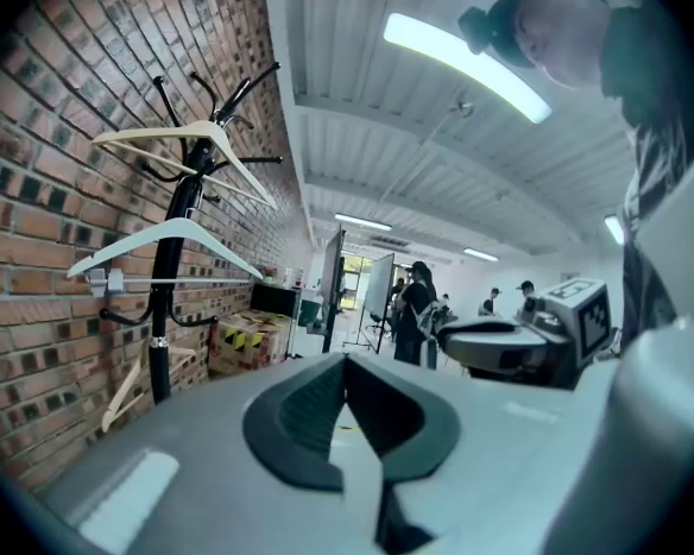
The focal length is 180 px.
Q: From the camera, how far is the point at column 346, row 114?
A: 133.1 cm
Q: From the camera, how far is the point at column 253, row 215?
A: 121.8 cm
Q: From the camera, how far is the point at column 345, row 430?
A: 127.3 cm
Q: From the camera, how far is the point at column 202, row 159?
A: 30.1 cm
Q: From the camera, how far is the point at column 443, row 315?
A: 179.9 cm
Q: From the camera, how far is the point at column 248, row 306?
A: 148.6 cm
